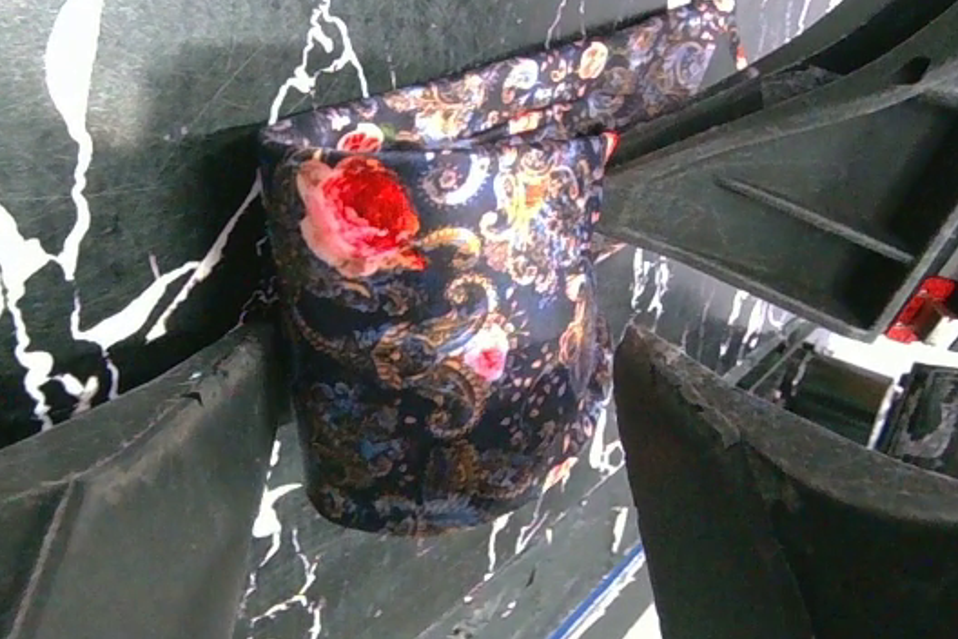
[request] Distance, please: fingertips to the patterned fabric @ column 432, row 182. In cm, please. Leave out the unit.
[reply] 4.3
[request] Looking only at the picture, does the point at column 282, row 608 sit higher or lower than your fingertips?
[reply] lower
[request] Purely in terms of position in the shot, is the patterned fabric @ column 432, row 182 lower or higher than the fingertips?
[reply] higher
